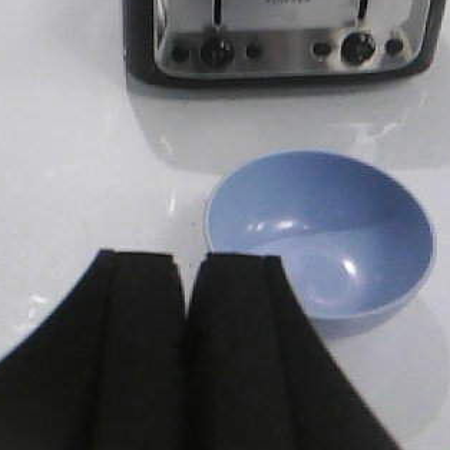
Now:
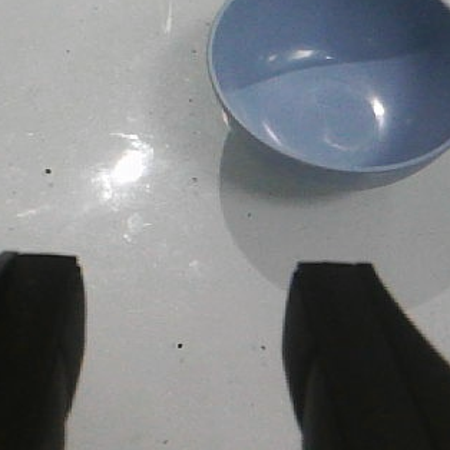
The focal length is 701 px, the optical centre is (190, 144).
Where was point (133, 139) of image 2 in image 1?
hidden
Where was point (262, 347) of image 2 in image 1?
out of view
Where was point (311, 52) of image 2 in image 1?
[292, 223]
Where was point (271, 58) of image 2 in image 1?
[258, 228]
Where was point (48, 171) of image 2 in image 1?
hidden
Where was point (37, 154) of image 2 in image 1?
hidden
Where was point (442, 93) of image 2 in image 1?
[403, 255]
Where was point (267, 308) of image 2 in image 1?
hidden
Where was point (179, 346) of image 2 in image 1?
out of view
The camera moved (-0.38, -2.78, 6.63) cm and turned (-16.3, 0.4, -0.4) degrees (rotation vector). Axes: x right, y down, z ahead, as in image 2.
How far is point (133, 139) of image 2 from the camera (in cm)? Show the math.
Match in image 1: hidden, so can't triangulate
Depth by eye ≈ 38.4 cm
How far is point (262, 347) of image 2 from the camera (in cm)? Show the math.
Match in image 1: out of view, so can't triangulate
Depth by eye ≈ 32.3 cm
